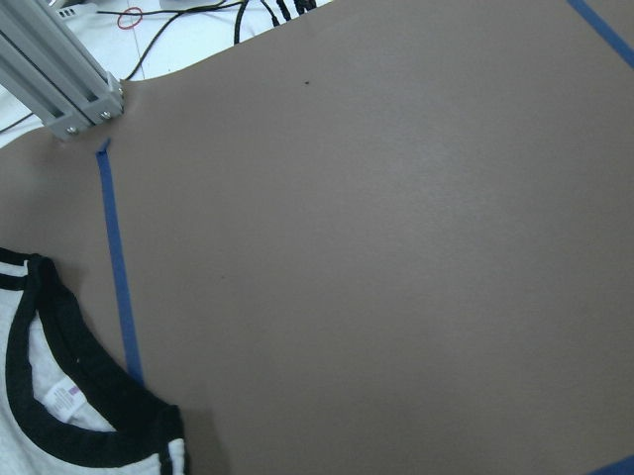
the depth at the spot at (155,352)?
12.0 inches
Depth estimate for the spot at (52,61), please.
13.8 inches
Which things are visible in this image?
Garment, blue tape, metal frame, cables, brown surface
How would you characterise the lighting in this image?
Somewhat dim and even
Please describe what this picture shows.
The picture shows a brown surface marked with strips of blue tape, with a white garment with black trim at the lower left and a metal frame and cables at the upper left.
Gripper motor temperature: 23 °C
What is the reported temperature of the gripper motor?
23 °C
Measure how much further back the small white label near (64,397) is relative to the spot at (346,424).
1.7 inches
